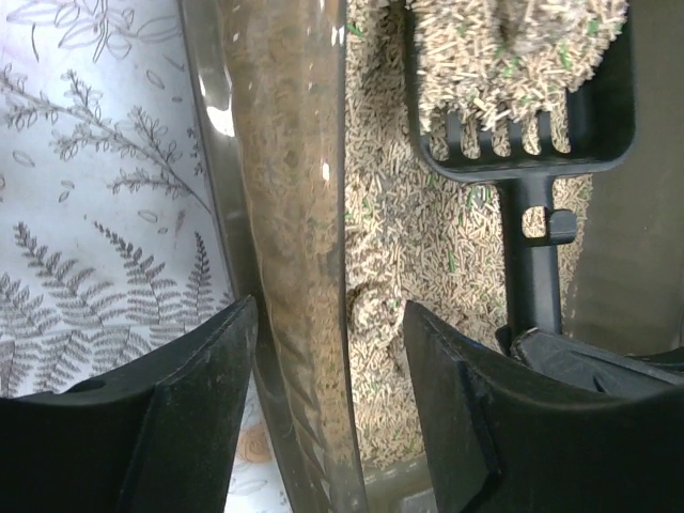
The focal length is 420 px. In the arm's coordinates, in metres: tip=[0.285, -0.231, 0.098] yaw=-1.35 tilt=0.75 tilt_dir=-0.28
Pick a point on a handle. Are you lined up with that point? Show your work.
Handle: pixel (530, 259)
Where the gripper would land if lowered vertically: (329, 311)
Offset right in the image ≈ 0.091 m
Offset up in the image ≈ 0.011 m
Image right, in the arm's axes = (cos(yaw), sin(yaw)) = (cos(-1.35), sin(-1.35)) = (0.219, -0.976)
Image up, in the arm's axes = (-sin(yaw), cos(yaw)) = (0.976, 0.219)
Move = offset right × image right + offset up × image up = 0.091 × (0.219, -0.976) + 0.011 × (0.976, 0.219) = (0.031, -0.086) m
New position = tip + move = (0.285, -0.231) + (0.031, -0.086) = (0.316, -0.317) m
Distance to move = √(0.031² + (-0.086)²) = 0.091 m
Lined up (within 0.02 m)? 0.091 ≥ 0.02, so no
